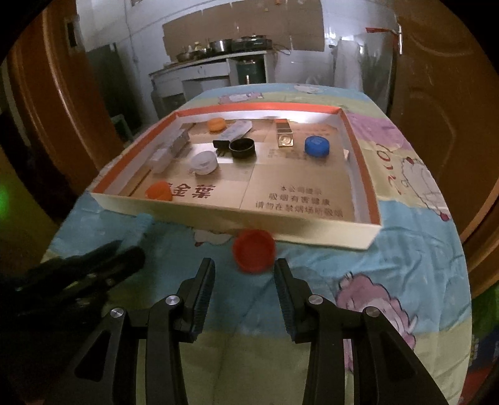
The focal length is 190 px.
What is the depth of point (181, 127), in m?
0.330
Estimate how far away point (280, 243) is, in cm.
14.4
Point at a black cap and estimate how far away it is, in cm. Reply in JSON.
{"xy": [242, 149], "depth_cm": 22.3}
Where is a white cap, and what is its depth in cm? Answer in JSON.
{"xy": [204, 162], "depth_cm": 21.2}
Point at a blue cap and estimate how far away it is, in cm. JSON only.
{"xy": [317, 145], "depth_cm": 19.7}
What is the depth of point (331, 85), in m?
1.505
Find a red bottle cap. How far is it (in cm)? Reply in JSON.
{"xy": [254, 251], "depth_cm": 13.6}
